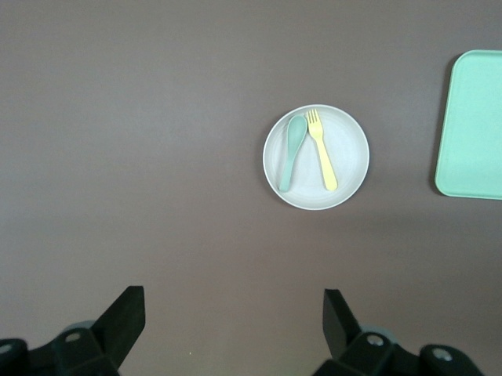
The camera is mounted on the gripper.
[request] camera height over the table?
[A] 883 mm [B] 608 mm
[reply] B
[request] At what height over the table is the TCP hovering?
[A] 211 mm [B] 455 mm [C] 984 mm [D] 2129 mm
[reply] B
